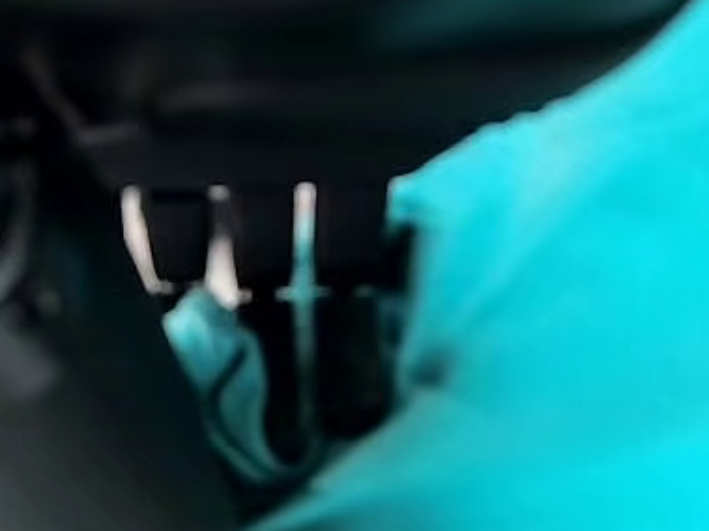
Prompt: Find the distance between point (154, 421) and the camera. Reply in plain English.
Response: Relative to the camera, point (154, 421) sits at a depth of 7.0 cm.

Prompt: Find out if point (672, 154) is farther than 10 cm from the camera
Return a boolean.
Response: True

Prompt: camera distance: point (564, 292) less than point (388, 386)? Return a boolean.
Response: False

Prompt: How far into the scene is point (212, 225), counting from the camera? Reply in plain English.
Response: The z-distance from the camera to point (212, 225) is 10.7 cm.

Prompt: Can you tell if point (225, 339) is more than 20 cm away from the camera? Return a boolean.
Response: False

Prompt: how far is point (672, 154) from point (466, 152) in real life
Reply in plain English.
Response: Point (672, 154) lies at a distance from point (466, 152) of about 5.0 cm.

